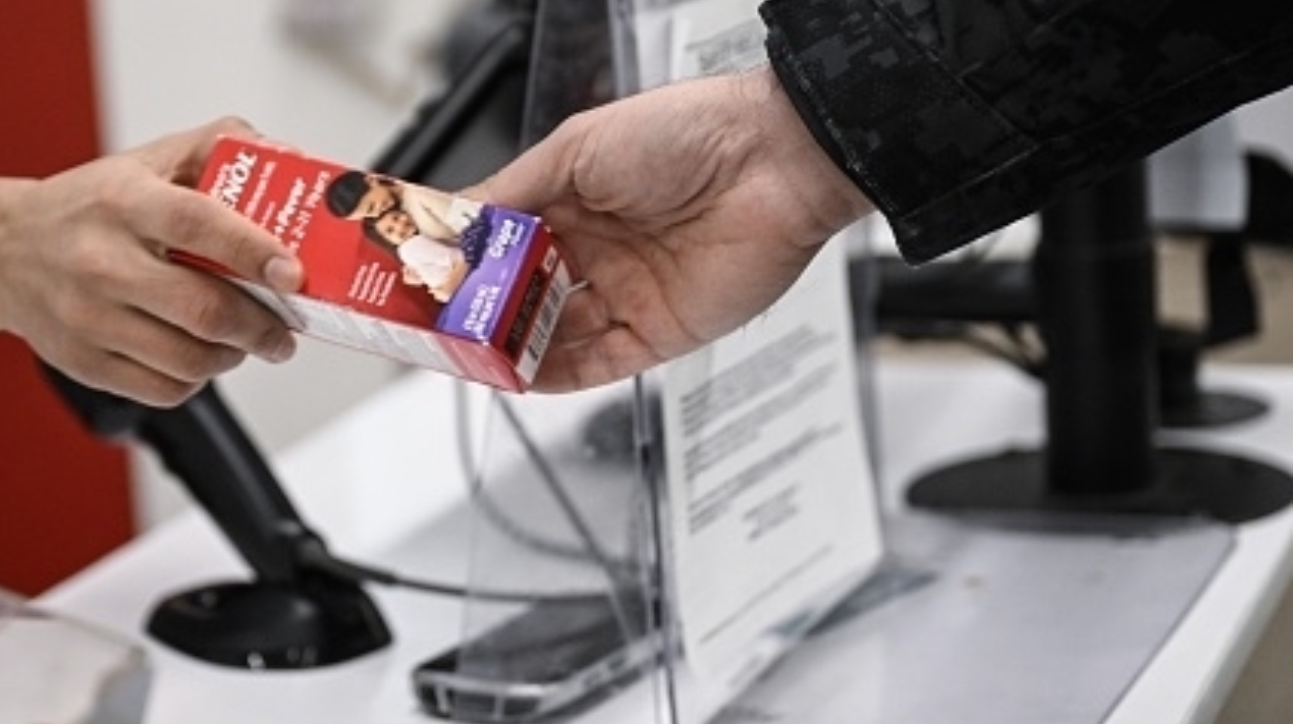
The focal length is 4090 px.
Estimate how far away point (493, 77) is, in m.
1.72
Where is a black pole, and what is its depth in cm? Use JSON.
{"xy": [1108, 209], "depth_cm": 185.4}
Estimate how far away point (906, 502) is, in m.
1.91
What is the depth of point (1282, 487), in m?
1.88
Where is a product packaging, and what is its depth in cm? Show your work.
Position in the image: (398, 264)
Edge pixels: (203, 172), (548, 331)
Span in pixels = sqrt((548 - 203)^2 + (331 - 172)^2) = 380 px
True span: about 12.9 cm
Depth = focal length * true span / span in pixels = 4090 * 12.9 / 380 = 138.8 cm
